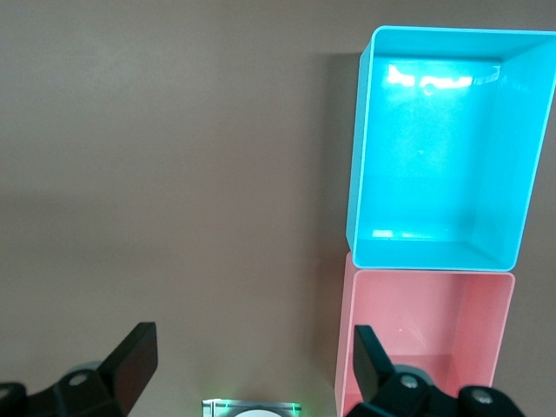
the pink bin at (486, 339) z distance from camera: 21.2 in
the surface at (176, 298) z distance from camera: 23.8 in
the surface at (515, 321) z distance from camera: 24.4 in
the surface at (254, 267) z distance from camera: 23.3 in
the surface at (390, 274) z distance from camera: 23.3 in
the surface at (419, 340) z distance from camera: 24.6 in
